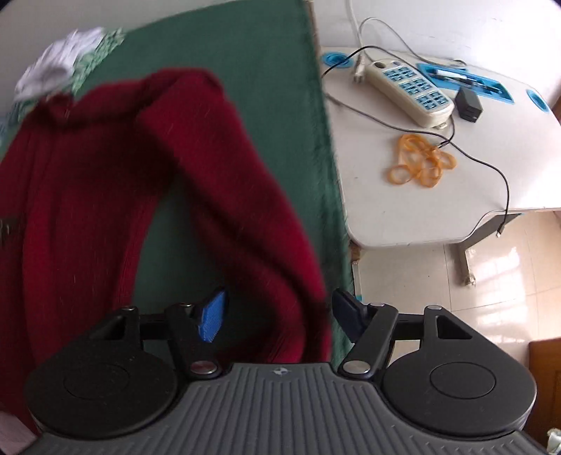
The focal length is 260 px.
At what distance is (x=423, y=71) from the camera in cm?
42.8

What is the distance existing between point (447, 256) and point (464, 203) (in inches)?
21.72

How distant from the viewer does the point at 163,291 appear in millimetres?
175

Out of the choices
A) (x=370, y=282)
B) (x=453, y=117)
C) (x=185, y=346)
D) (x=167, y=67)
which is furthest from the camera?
(x=370, y=282)

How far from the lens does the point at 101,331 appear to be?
0.226 ft

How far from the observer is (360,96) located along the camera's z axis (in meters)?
0.42

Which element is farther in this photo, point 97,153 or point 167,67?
point 167,67

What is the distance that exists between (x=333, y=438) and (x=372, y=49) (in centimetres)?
66.4

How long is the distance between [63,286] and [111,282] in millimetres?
58

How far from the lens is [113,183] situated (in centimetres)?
20.4

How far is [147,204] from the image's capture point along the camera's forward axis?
0.651 ft

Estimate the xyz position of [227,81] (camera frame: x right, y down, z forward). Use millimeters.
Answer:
(-67, -182, 271)

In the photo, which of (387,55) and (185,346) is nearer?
(185,346)

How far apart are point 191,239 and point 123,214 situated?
73 millimetres

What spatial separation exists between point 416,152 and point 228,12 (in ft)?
1.49

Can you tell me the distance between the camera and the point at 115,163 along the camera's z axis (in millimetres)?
209

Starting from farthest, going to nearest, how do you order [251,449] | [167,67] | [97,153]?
1. [167,67]
2. [97,153]
3. [251,449]

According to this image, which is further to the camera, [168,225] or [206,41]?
[206,41]

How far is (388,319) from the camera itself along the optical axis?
0.09m

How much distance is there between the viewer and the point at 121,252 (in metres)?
0.18

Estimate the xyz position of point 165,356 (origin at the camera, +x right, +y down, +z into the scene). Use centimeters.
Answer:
(-7.3, 7.8, 13.7)

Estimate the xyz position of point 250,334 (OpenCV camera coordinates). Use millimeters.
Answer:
(-19, 60, 143)

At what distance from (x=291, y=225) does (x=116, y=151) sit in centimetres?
19.9
